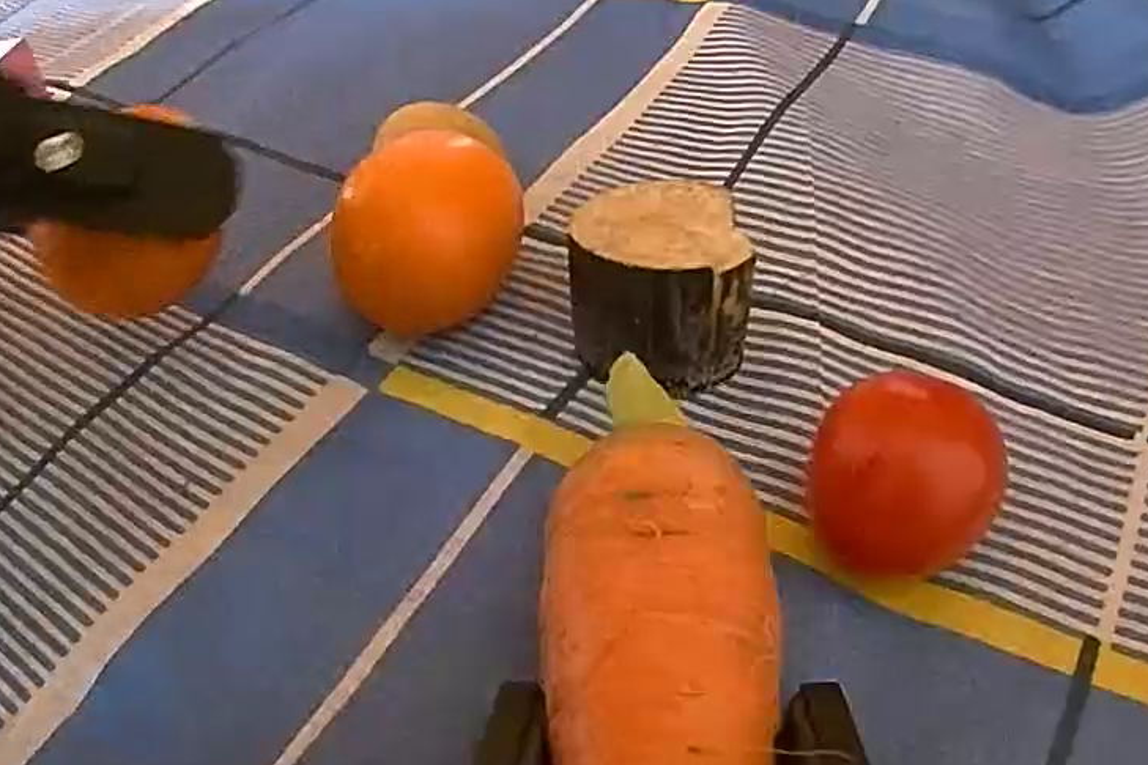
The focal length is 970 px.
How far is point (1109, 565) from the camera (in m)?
0.14
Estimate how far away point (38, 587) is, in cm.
13.4
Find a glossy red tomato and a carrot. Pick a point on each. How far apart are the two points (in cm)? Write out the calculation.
Glossy red tomato: pixel (910, 446), depth ≈ 12.7 cm
Carrot: pixel (657, 595), depth ≈ 10.8 cm
Offset in the image plane ≈ 3.8 cm
Depth offset = 12.7 - 10.8 = 1.9 cm
Distance = sqrt(offset in the image plane^2 + depth offset^2) = sqrt(3.8^2 + 1.9^2) = 4.2 cm
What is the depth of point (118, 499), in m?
0.15
